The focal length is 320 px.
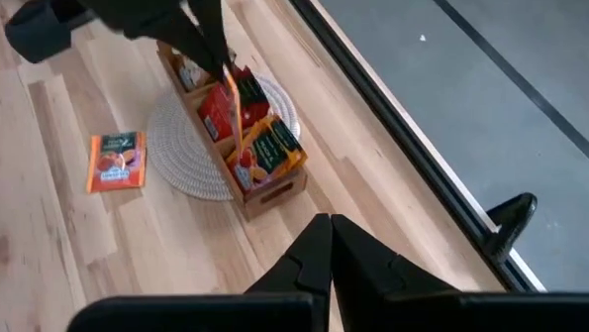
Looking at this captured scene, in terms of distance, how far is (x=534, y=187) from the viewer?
52.33 inches

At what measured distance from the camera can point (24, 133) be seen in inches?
16.40

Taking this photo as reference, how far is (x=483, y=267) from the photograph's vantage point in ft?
1.19

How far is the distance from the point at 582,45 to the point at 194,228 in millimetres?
2274

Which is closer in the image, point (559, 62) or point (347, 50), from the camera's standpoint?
point (347, 50)

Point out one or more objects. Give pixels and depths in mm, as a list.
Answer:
- black rail (378,110): 443 mm
- round pale mat (179,155): 405 mm

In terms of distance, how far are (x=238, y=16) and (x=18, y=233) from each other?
41.6cm

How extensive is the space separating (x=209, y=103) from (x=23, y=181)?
241 millimetres

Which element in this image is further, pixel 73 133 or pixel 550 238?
pixel 550 238

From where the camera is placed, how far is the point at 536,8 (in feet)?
5.96

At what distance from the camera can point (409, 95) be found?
4.980 ft

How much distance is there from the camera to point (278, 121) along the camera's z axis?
0.35 meters

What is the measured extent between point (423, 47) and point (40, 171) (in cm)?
171.7

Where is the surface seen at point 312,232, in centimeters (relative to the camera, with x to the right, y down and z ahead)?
(0.5, 1.8, 8.7)

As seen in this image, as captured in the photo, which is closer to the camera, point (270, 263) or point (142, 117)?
point (270, 263)

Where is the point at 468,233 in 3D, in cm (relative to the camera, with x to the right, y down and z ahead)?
(20.9, 8.1, 37.5)

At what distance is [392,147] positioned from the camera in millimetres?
428

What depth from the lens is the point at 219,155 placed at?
35.2cm
